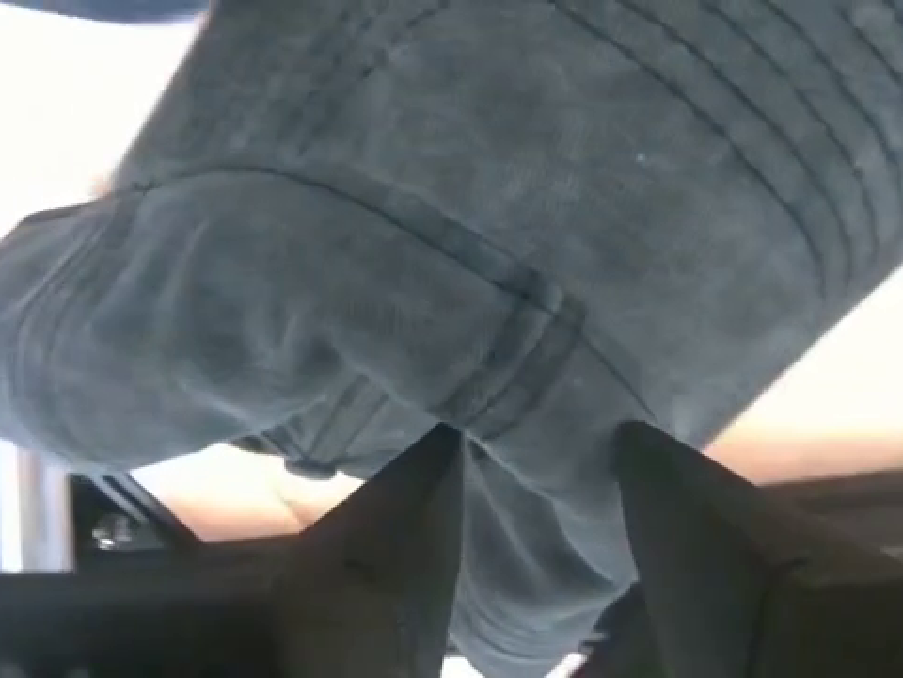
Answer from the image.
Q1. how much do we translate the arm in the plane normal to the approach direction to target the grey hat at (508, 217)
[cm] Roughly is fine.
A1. 1 centimetre to the left, 4 centimetres up

